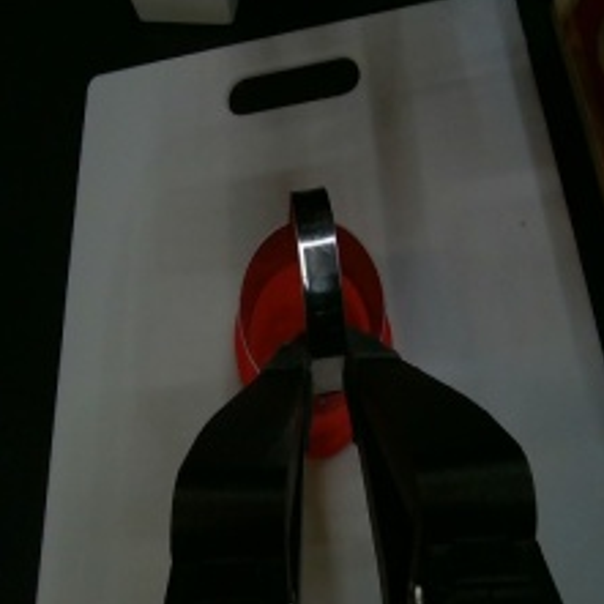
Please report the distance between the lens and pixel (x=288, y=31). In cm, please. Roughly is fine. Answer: 26 centimetres
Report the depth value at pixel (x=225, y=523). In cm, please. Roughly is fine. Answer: 7 centimetres
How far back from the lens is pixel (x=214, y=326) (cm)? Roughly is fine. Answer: 22 centimetres
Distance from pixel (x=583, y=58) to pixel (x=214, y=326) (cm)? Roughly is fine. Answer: 21 centimetres
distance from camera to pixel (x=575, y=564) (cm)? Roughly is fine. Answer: 17 centimetres
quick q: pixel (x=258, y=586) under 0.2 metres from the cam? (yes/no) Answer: yes
